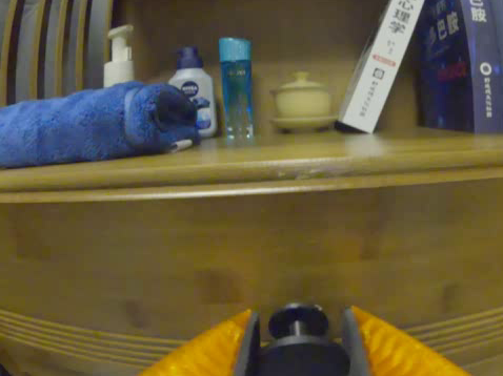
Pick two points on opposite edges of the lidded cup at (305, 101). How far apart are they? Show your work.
True span ~ 6.8 cm
Edge pixels: (275, 104), (332, 99)
Apparent span = sqrt((332 - 275)**2 + (104 - 99)**2) = 57 px
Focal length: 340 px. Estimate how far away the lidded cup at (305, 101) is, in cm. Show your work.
Depth = focal length * true span / apparent span = 340 * 6.8 / 57 = 40.6 cm
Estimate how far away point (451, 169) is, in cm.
15.7
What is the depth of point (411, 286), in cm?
14.9
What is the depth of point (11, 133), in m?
0.192
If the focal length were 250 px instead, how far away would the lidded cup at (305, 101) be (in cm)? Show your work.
Depth = focal length * true span / apparent span = 250 * 6.8 / 57 = 29.8 cm
